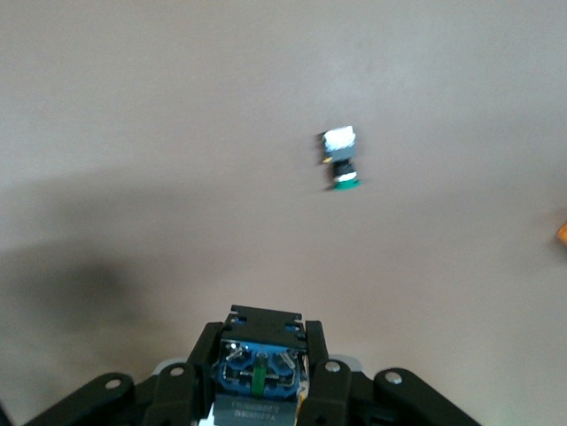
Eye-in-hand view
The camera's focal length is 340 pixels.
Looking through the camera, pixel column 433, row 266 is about 20.2 in away.
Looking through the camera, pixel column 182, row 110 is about 16.9 in away.
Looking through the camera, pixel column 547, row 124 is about 19.0 in away.
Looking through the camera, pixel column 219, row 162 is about 17.6 in away.
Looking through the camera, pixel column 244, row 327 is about 5.5 in away.
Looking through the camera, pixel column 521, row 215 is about 20.1 in away.
